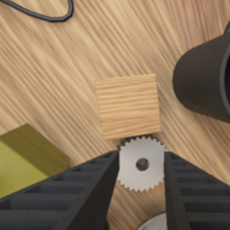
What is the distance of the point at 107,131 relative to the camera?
157 millimetres

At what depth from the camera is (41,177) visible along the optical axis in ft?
0.516

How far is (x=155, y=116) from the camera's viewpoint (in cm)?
15.5

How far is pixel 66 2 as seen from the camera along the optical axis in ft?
0.616

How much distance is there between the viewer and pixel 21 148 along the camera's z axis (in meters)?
0.162

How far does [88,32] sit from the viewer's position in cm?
19.2

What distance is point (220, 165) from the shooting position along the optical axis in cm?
21.5

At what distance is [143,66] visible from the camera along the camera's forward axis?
19.6 cm

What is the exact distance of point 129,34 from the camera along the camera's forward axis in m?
0.192
